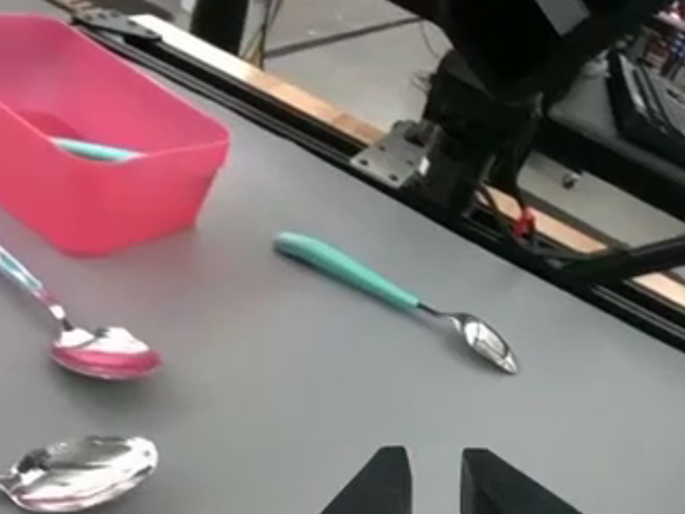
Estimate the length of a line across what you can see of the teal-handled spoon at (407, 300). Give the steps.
Real span: about 18.7 cm
Endpoints: (281, 233), (515, 358)
Span in pixels = sqrt((515 - 281)^2 + (358 - 233)^2) = 265 px
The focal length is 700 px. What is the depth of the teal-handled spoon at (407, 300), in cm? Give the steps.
Depth = focal length * real span / span in pixels = 700 * 18.7 / 265 = 49.4 cm
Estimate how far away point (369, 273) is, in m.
0.491
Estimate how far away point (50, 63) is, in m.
0.501
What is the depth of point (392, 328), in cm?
46.8
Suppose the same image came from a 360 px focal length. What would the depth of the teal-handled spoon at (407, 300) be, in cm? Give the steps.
Depth = focal length * real span / span in pixels = 360 * 18.7 / 265 = 25.4 cm
